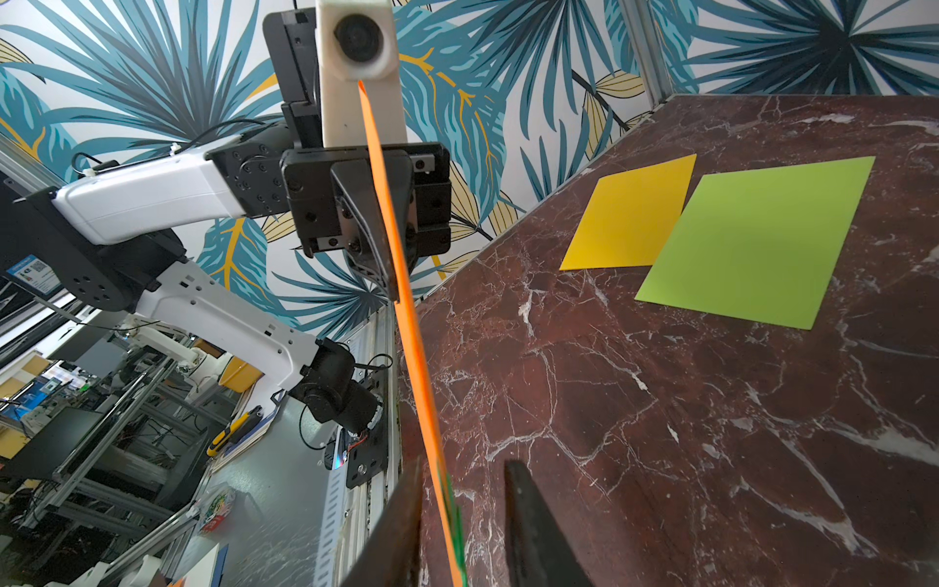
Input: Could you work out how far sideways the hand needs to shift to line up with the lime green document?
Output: Something like 0.299m to the right.
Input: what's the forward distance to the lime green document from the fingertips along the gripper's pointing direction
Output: 0.264m in the pointing direction.
